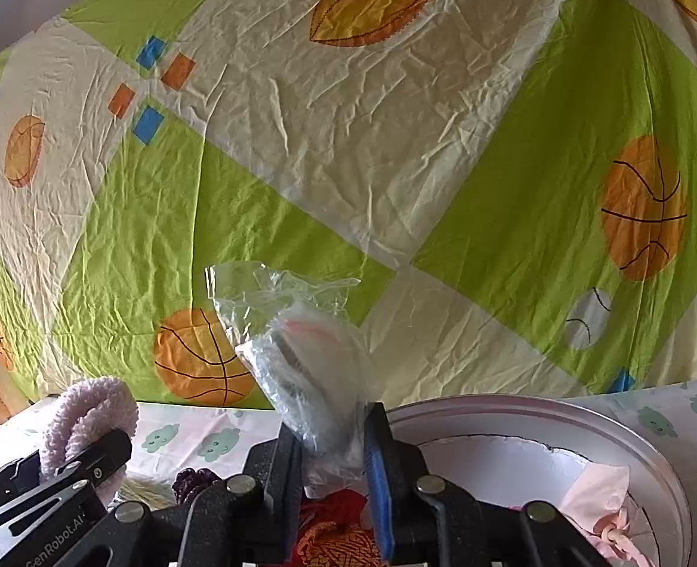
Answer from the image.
Q1. How far is it from the pink cloth near (608, 511) over to the red embroidered pouch near (339, 559)?
A1. about 15.5 cm

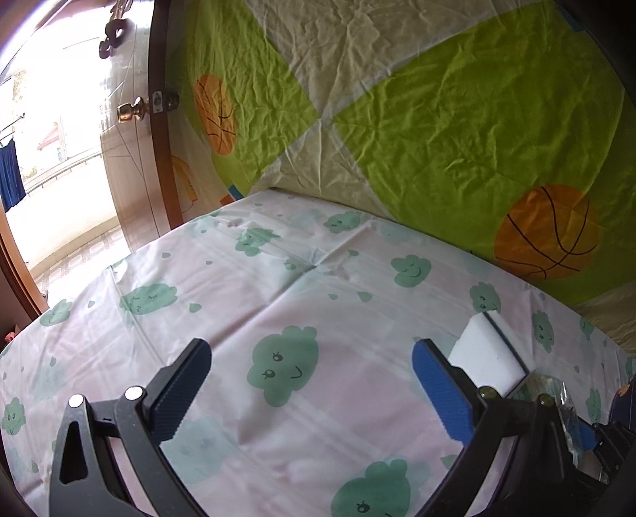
Q2. How far is it from the brass knob near (131, 111) over to the spot at (351, 241)?
A2. about 59.1 cm

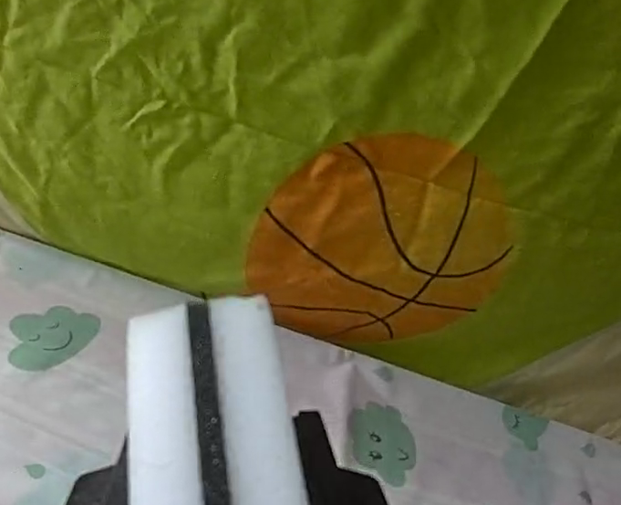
Q3. How far is it from the spot at (393, 391) over to the spot at (514, 53)?
A3. about 21.0 cm

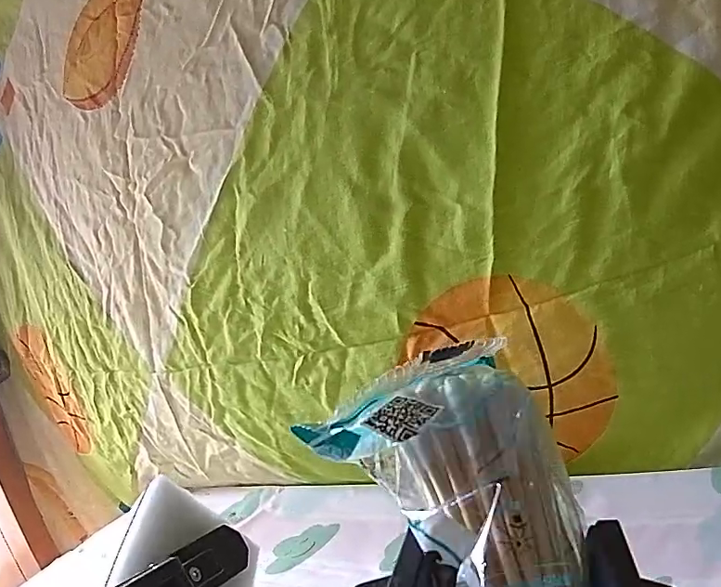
Q4. How far is it from the spot at (476, 135) over to the spot at (712, 432)?
A4. about 23.4 cm

